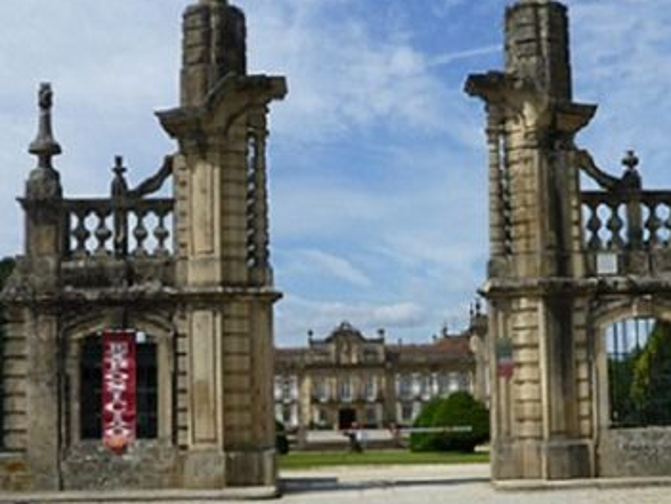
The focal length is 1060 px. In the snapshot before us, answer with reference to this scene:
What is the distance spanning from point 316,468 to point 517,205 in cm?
1272

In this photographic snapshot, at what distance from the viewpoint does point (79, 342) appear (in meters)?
18.2

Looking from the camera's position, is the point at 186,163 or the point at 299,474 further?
the point at 299,474

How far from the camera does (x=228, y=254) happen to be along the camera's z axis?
18437 mm

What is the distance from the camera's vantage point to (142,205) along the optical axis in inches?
740

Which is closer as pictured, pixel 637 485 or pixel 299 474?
pixel 637 485

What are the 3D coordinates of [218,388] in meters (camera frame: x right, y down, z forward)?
(-1.97, 2.32, 17.83)

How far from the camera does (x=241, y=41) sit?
1964cm

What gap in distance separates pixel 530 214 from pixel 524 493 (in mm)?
4877

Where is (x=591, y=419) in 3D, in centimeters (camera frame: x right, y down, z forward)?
(440, 287, 1788)

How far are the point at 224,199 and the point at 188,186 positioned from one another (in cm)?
68

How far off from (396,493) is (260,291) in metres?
4.19

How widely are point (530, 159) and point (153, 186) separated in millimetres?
6669

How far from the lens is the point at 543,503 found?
15144 millimetres

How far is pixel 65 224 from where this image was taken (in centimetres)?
1859

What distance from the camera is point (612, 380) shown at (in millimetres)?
18306

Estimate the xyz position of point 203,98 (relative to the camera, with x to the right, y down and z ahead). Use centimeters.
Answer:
(-233, -270, 1898)

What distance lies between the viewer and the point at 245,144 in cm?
1892

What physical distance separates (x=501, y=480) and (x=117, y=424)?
660 cm

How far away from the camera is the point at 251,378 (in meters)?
18.2
